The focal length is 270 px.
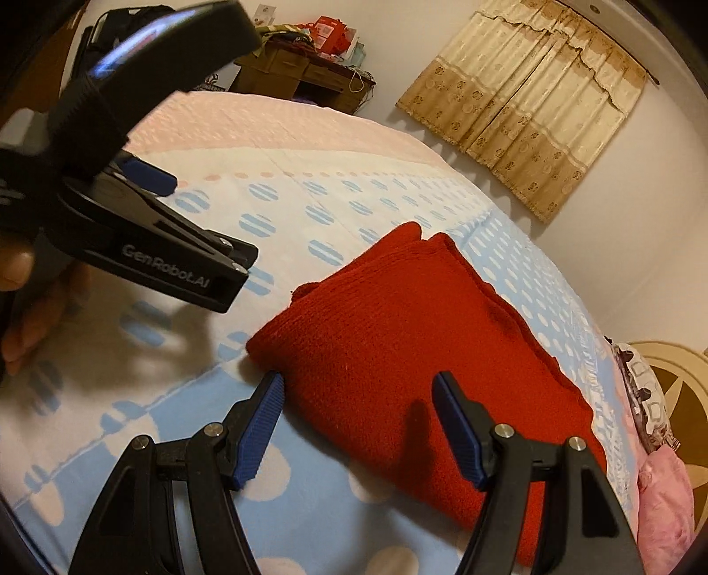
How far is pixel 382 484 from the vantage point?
0.107 meters

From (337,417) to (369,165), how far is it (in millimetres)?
394

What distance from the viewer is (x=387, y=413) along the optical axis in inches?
4.59

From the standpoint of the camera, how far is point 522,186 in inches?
59.69

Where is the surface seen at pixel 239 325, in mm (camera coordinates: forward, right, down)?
(123, -57, 10)

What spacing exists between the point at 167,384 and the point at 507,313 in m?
0.283

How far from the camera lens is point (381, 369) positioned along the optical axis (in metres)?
0.127

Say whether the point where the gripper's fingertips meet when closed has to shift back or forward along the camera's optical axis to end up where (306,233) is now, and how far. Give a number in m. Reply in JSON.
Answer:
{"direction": "forward", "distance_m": 0.068}

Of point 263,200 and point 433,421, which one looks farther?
point 263,200

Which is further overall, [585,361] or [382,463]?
[585,361]

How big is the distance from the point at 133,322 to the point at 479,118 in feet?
7.026

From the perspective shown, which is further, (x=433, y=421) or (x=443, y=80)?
(x=443, y=80)

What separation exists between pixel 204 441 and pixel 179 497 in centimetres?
3.6

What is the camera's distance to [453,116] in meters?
1.553

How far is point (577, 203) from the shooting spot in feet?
4.454

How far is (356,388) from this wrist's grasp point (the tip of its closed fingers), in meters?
0.014

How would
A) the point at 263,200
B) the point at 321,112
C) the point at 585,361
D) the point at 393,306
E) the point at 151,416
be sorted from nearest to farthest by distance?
the point at 151,416, the point at 393,306, the point at 263,200, the point at 585,361, the point at 321,112

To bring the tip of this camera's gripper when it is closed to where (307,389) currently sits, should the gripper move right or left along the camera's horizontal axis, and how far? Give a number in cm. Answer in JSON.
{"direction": "left", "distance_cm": 2.2}

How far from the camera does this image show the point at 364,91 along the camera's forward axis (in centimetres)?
173.0

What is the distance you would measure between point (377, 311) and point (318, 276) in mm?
49

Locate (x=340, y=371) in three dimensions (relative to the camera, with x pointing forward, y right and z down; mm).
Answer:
(115, -7, 29)

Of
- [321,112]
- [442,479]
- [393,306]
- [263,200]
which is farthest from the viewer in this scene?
[321,112]

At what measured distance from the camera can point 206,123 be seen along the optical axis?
0.768 feet

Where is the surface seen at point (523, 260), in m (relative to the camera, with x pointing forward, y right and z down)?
(0.586, 0.418, -0.110)

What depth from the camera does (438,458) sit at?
0.110 m

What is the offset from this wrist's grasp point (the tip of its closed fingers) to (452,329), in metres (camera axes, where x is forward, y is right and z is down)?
(0.056, 0.067, -0.018)

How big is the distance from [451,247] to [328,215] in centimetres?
13.6
